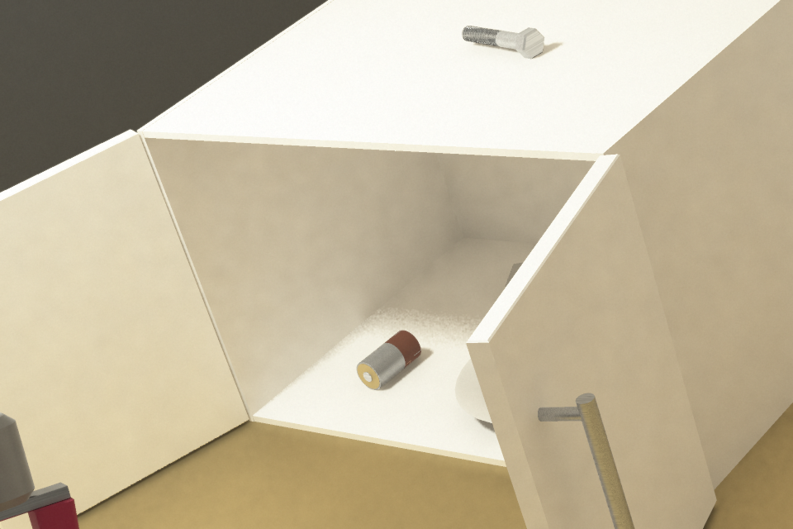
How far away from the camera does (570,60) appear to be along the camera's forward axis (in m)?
1.433

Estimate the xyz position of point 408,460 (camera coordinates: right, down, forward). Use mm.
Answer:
(9, 147, 1553)

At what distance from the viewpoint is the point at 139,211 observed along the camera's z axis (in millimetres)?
1587

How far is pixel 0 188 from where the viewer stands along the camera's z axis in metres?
2.159

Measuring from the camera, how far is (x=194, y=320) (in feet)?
5.358

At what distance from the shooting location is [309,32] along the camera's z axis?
1.657 meters

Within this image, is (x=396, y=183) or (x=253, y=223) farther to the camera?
(x=396, y=183)

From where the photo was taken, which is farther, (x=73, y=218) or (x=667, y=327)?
(x=73, y=218)

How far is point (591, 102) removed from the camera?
4.453ft

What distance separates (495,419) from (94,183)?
0.531 meters

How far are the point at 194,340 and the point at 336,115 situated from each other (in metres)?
0.260

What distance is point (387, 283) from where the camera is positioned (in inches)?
70.28

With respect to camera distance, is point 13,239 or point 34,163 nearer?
point 13,239

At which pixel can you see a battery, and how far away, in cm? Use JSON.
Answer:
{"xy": [388, 359], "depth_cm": 164.8}

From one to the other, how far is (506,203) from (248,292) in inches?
10.34

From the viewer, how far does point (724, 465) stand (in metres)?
1.407

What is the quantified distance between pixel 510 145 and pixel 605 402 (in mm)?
194

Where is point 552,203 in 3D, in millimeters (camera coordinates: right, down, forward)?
(132, -51, 1761)
